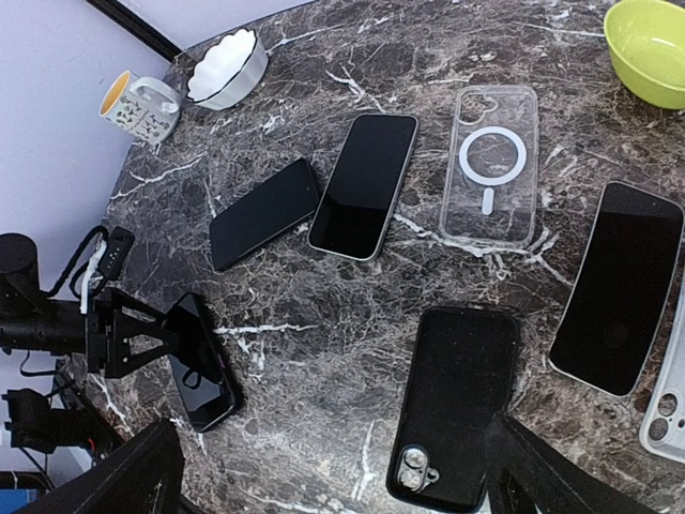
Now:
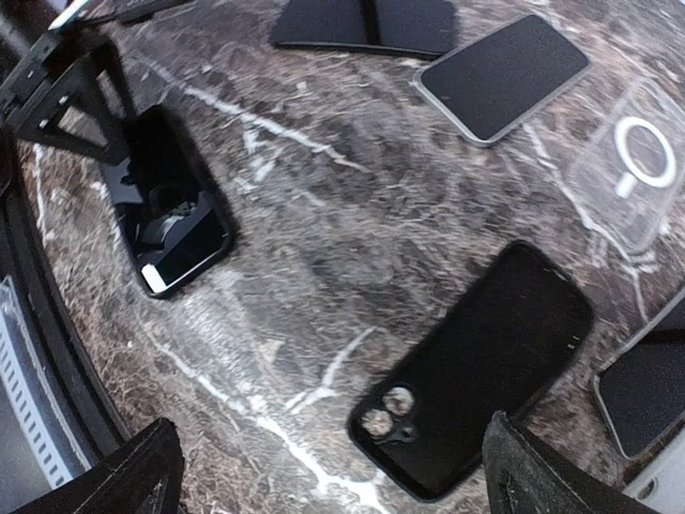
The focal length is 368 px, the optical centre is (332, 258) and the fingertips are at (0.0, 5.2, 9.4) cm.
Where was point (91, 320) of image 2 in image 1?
[215, 506]
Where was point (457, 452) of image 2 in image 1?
[473, 471]
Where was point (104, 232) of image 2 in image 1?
[193, 447]
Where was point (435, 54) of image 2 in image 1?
[314, 210]
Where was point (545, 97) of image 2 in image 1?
[398, 183]
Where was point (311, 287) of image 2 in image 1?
[326, 417]
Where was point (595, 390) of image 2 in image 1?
[553, 367]
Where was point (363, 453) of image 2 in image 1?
[415, 502]
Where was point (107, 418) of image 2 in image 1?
out of view
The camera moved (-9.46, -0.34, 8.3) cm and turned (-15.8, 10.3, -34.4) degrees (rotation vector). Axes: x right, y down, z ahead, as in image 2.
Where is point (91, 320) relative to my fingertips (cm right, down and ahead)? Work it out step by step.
Match in image 1: (215, 506)
Lens distortion: too large to triangulate
Depth by eye ~ 23.8 cm
Right of the camera ~ -18.5 cm
Down from the camera ~ 4.8 cm
From the fingertips = (right, down, depth) - fingertips = (-18.5, 4.8, 23.8) - (0.0, 5.2, 9.4) = (-18.5, -0.4, 14.4) cm
Between the fingers? no
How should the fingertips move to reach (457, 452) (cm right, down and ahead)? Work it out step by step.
Match in image 1: (473, 471)
Lens distortion: too large to triangulate
Depth by eye ~ 17.7 cm
Right of the camera ~ 7.0 cm
Down from the camera ~ 10.8 cm
From the fingertips = (right, down, depth) - fingertips = (7.0, 10.8, 17.7) - (0.0, 5.2, 9.4) = (7.0, 5.6, 8.3) cm
Between the fingers? no
